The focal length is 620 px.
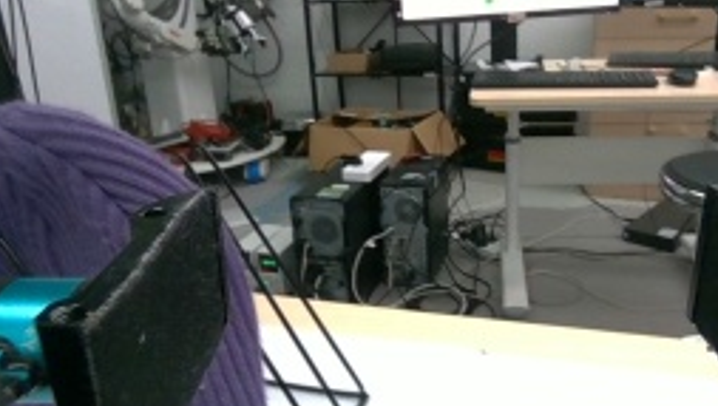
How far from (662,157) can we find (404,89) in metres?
1.765

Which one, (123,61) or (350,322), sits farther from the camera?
(123,61)

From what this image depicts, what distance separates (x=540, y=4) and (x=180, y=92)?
1.951m

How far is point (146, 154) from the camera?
0.869 ft

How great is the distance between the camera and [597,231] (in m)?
2.221

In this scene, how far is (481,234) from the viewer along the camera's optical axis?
2.202 metres

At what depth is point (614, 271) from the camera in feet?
6.328

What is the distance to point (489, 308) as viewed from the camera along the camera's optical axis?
1.748 m

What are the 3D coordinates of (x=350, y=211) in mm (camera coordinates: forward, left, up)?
(1706, 21, -23)

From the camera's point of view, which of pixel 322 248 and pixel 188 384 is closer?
pixel 188 384

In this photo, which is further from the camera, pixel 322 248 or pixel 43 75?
pixel 43 75

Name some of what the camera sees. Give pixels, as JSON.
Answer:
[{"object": "black wire rack", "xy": [290, 327]}]

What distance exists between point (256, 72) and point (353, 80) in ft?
1.901

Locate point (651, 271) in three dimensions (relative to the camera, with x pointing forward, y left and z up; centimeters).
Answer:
(189.5, -92.5, -21.5)

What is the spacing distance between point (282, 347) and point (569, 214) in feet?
6.904

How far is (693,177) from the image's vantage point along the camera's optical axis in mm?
1010

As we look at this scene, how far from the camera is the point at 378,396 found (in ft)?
1.408

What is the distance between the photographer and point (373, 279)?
1.847m
